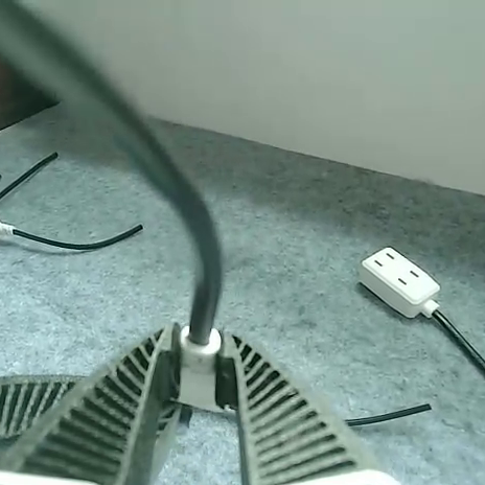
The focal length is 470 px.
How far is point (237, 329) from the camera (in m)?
0.33
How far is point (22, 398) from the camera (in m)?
0.12
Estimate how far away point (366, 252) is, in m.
0.38
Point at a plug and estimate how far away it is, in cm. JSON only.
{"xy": [403, 286], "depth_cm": 31.7}
